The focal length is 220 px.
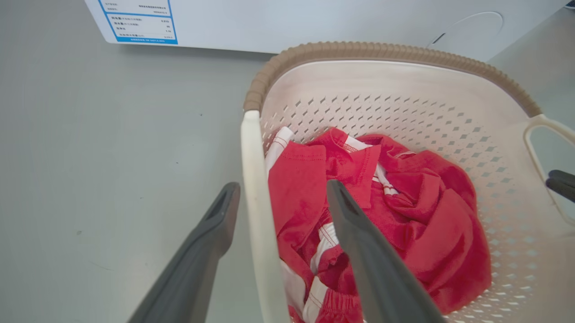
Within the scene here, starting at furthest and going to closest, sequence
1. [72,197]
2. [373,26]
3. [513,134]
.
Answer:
[373,26] → [513,134] → [72,197]

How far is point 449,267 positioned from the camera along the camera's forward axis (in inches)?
9.02

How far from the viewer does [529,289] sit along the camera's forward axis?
20.3 cm

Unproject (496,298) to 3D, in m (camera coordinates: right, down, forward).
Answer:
(0.207, 0.126, 0.213)

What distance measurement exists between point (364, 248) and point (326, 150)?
0.193 metres

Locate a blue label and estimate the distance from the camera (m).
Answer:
(139,19), 0.241 m

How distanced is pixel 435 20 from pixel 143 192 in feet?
1.465

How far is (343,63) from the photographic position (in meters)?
0.188

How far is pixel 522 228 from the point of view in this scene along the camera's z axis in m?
0.232

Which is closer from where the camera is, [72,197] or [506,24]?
[72,197]

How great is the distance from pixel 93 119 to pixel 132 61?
0.090 m

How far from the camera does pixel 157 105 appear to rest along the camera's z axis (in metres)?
0.262

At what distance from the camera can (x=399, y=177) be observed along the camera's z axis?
279mm

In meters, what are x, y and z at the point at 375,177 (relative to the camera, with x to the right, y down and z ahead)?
(0.115, 0.008, 0.296)

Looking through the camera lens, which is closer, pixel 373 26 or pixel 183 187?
pixel 183 187

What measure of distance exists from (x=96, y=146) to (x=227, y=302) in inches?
8.30

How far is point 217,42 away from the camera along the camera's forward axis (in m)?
0.288

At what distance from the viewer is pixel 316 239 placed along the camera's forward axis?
234 millimetres

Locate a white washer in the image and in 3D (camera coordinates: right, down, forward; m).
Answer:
[292,22], at (0.004, -0.192, 0.282)
